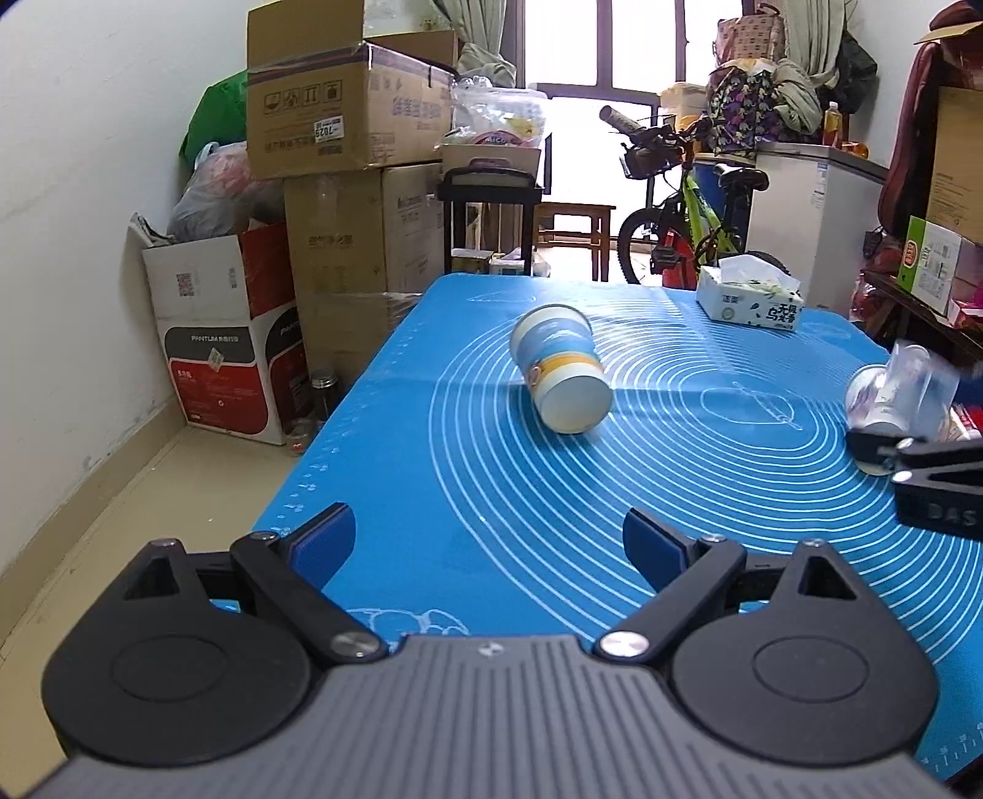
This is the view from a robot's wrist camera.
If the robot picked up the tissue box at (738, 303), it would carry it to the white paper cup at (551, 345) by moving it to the left in the frame.
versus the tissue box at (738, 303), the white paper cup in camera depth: closer
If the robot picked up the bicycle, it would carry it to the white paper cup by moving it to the left in the frame.
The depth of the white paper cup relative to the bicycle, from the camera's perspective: closer.
